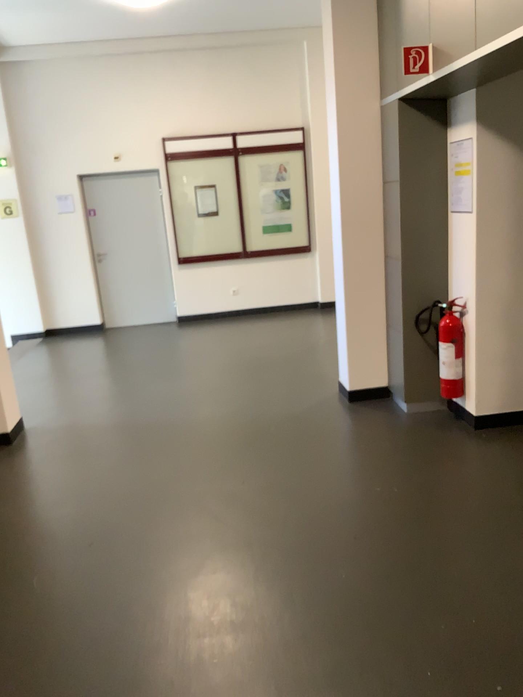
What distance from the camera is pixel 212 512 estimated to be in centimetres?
303

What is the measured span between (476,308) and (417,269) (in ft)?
1.85

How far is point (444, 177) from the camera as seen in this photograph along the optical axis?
12.3 ft

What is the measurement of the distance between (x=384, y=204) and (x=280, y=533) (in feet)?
7.83

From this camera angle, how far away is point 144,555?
2695 mm

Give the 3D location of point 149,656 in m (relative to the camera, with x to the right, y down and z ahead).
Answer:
(-0.40, 1.13, 2.10)

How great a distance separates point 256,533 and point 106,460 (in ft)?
4.49

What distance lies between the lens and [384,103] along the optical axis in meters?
3.66

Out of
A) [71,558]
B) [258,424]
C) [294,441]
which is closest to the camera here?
[71,558]

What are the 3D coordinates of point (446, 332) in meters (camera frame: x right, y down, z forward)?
(1.24, -0.06, 3.91)

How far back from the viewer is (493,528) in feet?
8.81

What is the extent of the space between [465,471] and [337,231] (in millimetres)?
1864

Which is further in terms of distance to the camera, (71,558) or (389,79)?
(389,79)

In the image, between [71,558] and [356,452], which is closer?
[71,558]

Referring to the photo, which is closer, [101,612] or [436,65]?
[101,612]

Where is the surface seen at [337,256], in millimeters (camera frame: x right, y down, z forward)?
(559, -613, 4223)

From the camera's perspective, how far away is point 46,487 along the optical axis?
3.44 m

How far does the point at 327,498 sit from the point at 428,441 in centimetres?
94

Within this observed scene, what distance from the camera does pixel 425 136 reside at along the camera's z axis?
3.71 m

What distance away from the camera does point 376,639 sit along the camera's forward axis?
82.1 inches

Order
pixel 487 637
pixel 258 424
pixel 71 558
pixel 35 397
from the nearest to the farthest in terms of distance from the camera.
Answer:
pixel 487 637 < pixel 71 558 < pixel 258 424 < pixel 35 397

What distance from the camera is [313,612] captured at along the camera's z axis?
2240 millimetres

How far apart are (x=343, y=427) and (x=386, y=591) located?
171cm
